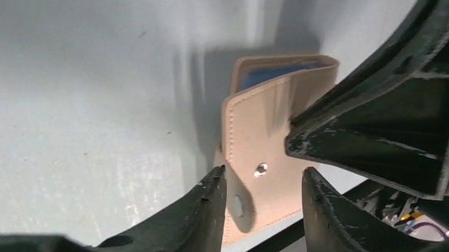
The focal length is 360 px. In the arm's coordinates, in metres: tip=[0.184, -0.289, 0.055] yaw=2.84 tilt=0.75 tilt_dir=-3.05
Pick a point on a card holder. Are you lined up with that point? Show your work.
Card holder: at (281, 83)
Spot straight below the gripper: (203, 128)
Error right in the image ≈ 0.042 m
Error up in the image ≈ 0.016 m
Image right, in the arm's axes = (cos(yaw), sin(yaw)) = (cos(2.84), sin(2.84)) = (-0.955, 0.297)
Image up, in the arm's axes = (-sin(yaw), cos(yaw)) = (-0.297, -0.955)
Move = error right * image right + error up * image up = 0.042 * (-0.955, 0.297) + 0.016 * (-0.297, -0.955) = (-0.045, -0.003) m
Target = tip + move = (0.184, -0.289) + (-0.045, -0.003) = (0.139, -0.292) m
Length of the move = sqrt((-0.045)^2 + (-0.003)^2) = 0.045 m
Lined up (within 0.02 m)? 0.045 >= 0.02, so no
